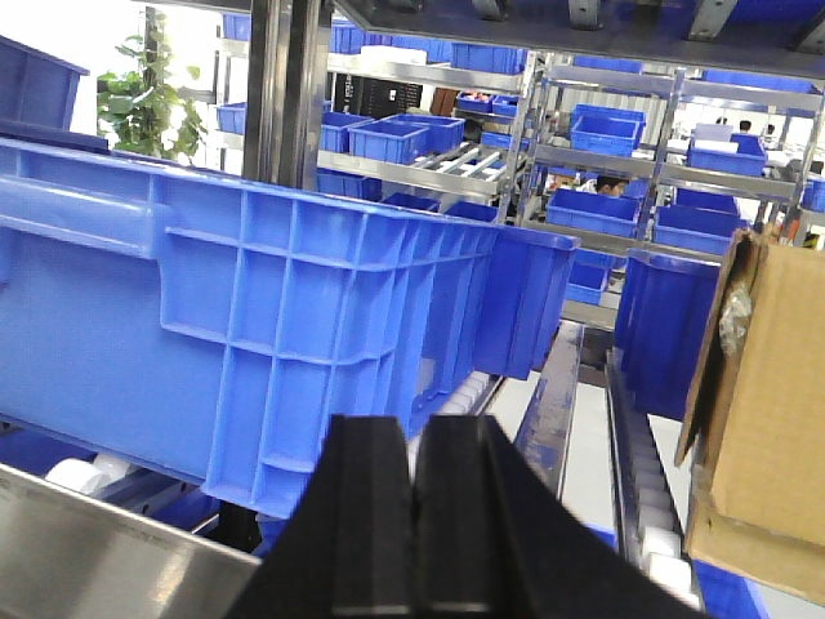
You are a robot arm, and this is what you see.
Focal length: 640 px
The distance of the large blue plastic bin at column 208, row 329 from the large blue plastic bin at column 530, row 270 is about 447 mm.
